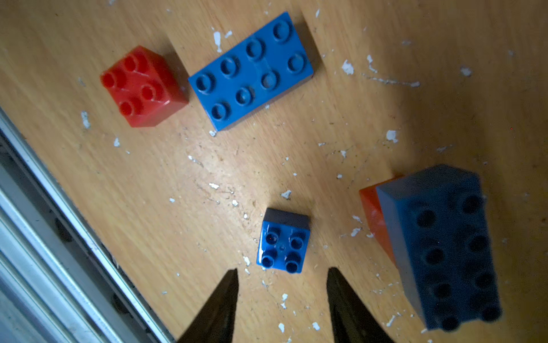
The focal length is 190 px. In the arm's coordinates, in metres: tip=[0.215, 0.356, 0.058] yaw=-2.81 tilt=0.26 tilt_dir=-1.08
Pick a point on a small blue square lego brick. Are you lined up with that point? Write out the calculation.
Small blue square lego brick: pixel (286, 231)
Spot straight below the gripper: (280, 241)
Error right in the picture ≈ 0.003 m
Error up in the picture ≈ 0.006 m
Picture right, in the arm's axes = (cos(yaw), sin(yaw)) = (cos(-2.81), sin(-2.81)) = (-0.946, -0.326)
Picture up, in the arm's axes = (-sin(yaw), cos(yaw)) = (0.326, -0.946)
Move = error right × picture right + error up × picture up = 0.003 × (-0.946, -0.326) + 0.006 × (0.326, -0.946) = (-0.001, -0.007) m
Target = tip + move = (0.215, 0.356) + (-0.001, -0.007) = (0.214, 0.349) m
Distance to move = √((-0.001)² + (-0.007)²) = 0.007 m
Lined up (within 0.02 m)? 0.007 < 0.02, so yes
